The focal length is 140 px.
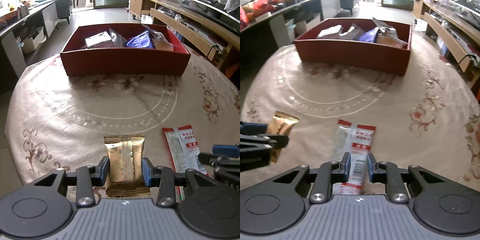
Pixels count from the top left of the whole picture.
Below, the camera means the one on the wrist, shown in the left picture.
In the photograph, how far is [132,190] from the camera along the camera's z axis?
13.1cm

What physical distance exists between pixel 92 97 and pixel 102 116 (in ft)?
0.17

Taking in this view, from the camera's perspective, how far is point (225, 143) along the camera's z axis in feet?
0.71

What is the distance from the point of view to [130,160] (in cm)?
14.2

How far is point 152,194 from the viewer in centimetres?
17.2

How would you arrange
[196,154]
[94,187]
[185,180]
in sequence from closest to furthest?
[185,180] < [94,187] < [196,154]

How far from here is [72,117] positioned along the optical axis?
0.24m

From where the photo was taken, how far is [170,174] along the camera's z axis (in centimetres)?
8.6

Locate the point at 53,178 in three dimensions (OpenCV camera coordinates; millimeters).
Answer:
(-47, 40, 81)

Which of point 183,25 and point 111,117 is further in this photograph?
point 183,25

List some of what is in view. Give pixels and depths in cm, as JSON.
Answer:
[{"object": "red box", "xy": [124, 62], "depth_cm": 27.6}, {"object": "gold packet", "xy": [125, 159], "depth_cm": 14.3}]

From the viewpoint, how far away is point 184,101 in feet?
0.88

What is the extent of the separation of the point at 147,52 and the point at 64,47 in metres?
0.18

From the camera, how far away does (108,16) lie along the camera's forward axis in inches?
59.67

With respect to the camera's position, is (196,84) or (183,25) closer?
(196,84)

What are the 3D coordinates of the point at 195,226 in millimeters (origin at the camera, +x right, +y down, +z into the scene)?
(29, 41, 35)

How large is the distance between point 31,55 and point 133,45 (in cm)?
73.8

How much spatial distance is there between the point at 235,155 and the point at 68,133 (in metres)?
0.27
